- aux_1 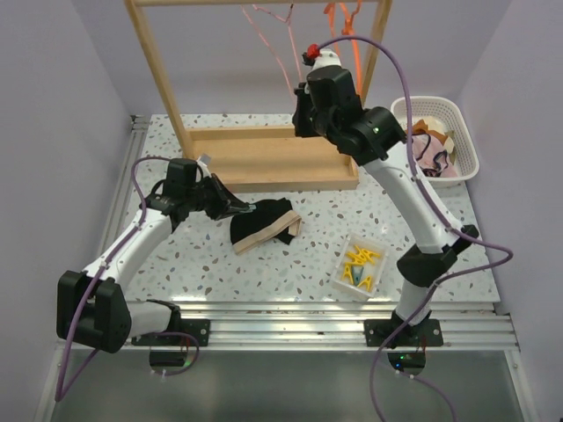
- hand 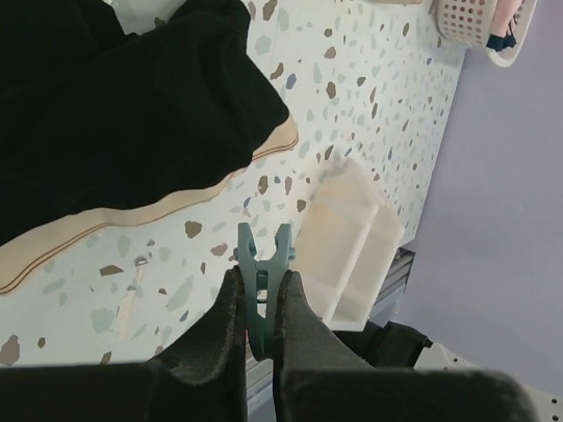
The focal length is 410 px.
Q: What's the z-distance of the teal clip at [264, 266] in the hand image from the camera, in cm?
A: 13.7
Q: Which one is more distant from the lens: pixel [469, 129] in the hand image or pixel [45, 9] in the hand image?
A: pixel [469, 129] in the hand image
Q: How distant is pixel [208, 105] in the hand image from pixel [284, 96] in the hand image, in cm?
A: 18.6
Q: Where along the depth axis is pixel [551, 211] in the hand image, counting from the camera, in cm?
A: 69.1
